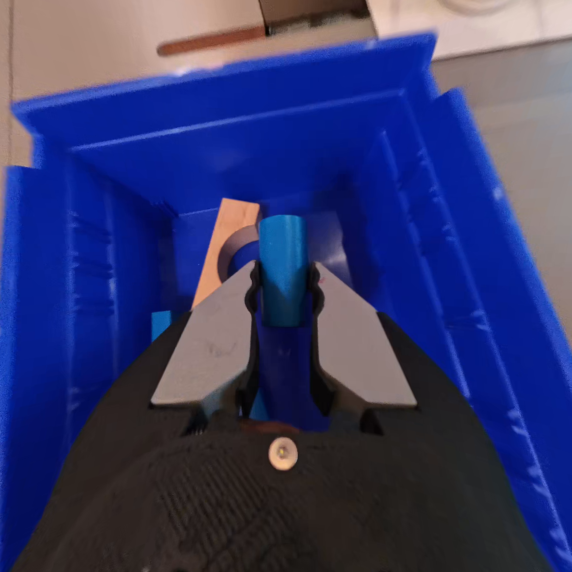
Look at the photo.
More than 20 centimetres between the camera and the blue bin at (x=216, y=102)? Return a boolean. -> false
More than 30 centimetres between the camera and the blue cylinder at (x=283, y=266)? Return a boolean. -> false
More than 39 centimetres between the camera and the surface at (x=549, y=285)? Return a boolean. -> false
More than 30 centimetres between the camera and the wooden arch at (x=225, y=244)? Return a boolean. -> false
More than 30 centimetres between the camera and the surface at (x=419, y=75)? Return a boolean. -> false
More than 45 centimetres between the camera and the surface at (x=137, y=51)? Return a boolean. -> false
